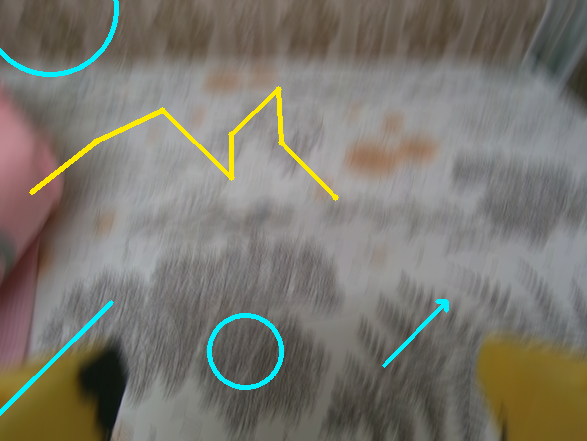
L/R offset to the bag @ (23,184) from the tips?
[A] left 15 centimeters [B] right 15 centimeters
A

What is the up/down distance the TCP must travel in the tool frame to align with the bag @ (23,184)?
Up 1 centimeter.

